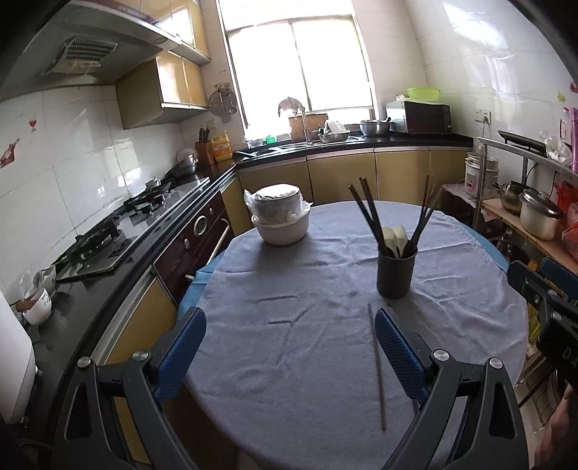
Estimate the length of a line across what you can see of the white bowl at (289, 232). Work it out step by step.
Real size ≈ 14.9 cm
Opposite edges: (258, 232), (308, 225)
Size in pixels = √((308 - 258)² + (232 - 225)²) = 50 px
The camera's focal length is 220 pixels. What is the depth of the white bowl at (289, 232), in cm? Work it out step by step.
Depth = focal length · real size / size in pixels = 220 · 14.9 / 50 = 65.6 cm
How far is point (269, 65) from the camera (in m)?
1.40
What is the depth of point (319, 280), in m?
0.52
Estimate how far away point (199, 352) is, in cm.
38.7
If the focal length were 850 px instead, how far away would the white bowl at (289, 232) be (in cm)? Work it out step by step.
Depth = focal length · real size / size in pixels = 850 · 14.9 / 50 = 253.3 cm
